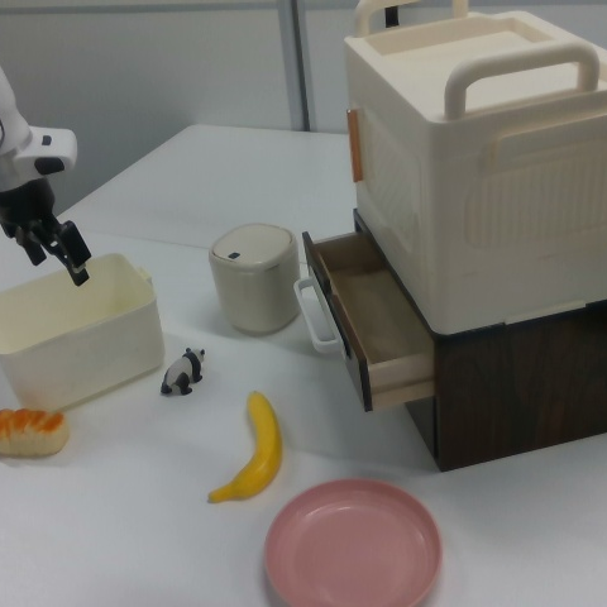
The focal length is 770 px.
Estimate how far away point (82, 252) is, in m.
1.000
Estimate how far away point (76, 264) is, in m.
0.992
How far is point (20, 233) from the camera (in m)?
1.014
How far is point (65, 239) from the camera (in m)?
0.970
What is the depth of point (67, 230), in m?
0.971
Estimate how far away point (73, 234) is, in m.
0.978
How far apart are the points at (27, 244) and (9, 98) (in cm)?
24.6
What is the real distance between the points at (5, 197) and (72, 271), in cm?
13.6
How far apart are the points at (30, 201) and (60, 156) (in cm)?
7.7
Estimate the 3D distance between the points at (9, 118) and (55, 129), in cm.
7.4
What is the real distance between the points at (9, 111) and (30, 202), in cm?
11.8
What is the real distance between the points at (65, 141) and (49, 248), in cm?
14.6
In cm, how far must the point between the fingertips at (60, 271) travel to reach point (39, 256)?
4.4
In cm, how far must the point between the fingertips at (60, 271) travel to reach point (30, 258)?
4.7
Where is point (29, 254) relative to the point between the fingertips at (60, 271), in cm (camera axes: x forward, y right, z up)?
0.3, -4.3, 2.3
